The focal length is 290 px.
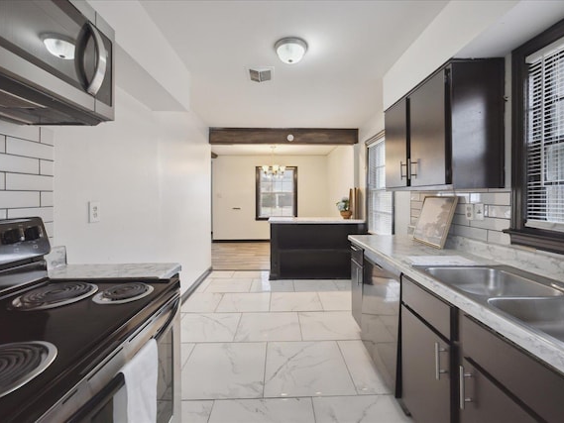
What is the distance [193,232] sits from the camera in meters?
3.95

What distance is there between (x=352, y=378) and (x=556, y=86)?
2075mm

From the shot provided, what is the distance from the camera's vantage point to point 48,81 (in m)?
0.89

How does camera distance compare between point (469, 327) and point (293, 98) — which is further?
point (293, 98)

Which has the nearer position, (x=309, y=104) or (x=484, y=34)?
(x=484, y=34)

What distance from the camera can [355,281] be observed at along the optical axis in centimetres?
267

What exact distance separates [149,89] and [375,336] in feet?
8.03

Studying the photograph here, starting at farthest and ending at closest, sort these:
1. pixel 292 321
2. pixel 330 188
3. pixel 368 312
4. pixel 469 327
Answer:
pixel 330 188 > pixel 292 321 > pixel 368 312 > pixel 469 327

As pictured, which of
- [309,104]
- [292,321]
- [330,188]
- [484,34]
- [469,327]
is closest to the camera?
[469,327]

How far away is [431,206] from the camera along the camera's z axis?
239 centimetres

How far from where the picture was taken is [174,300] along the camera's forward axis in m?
1.32

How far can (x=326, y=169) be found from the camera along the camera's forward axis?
26.4 feet

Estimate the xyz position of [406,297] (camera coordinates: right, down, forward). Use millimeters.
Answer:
(699, 482, 1614)

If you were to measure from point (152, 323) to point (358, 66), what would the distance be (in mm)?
2525

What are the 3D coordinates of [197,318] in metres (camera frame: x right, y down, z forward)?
(-0.88, 1.11, 3.01)

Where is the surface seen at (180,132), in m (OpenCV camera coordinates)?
(-1.19, -0.93, 3.39)

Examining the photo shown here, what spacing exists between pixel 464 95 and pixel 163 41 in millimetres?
2012

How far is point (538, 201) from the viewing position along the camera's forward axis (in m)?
1.52

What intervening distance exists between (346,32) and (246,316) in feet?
8.90

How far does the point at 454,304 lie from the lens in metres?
1.15

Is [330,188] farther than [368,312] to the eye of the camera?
Yes

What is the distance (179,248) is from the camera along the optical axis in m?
3.35

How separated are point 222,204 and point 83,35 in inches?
281
